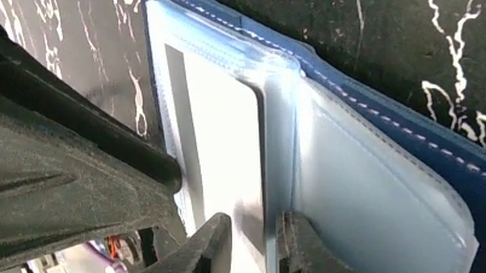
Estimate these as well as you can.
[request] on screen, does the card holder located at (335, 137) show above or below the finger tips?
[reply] Above
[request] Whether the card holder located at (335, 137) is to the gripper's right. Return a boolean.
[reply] True
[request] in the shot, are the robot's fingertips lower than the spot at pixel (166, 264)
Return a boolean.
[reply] False
